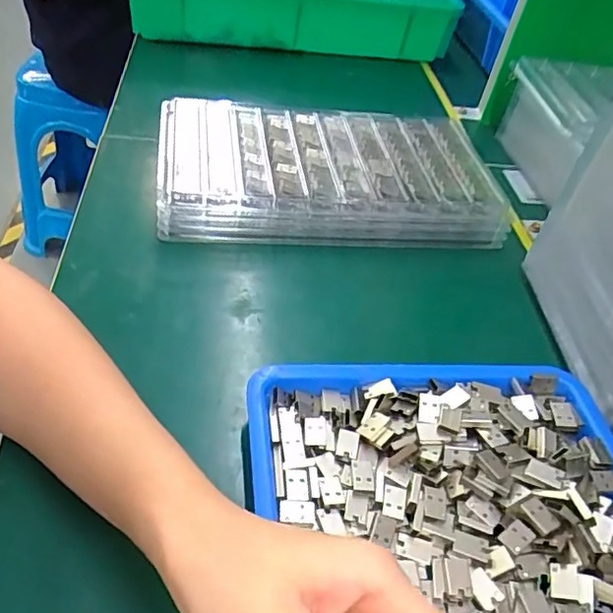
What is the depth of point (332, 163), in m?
0.491
